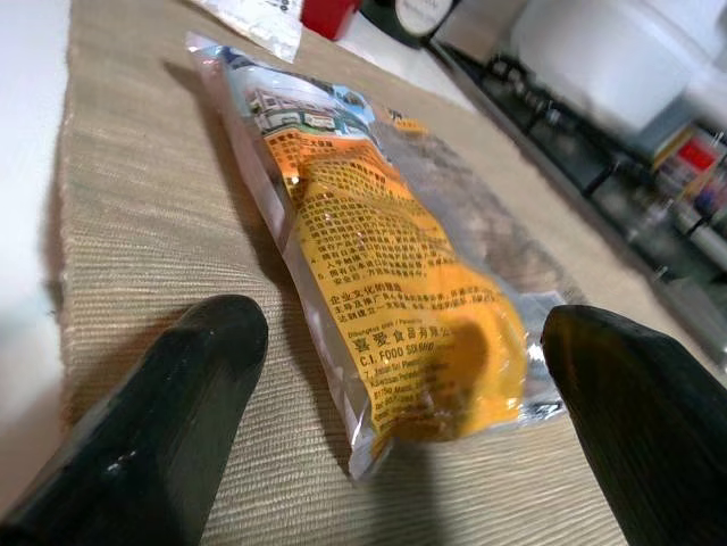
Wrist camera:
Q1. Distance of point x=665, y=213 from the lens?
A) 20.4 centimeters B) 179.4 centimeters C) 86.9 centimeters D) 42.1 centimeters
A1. D) 42.1 centimeters

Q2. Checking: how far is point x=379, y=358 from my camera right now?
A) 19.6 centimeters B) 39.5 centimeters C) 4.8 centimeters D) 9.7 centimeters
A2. D) 9.7 centimeters

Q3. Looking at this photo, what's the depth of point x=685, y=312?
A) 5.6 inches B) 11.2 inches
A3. B) 11.2 inches

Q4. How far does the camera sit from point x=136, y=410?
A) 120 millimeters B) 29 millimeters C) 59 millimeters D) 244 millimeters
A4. C) 59 millimeters

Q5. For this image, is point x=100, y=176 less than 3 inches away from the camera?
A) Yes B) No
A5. B) No

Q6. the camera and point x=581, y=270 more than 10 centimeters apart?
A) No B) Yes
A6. B) Yes

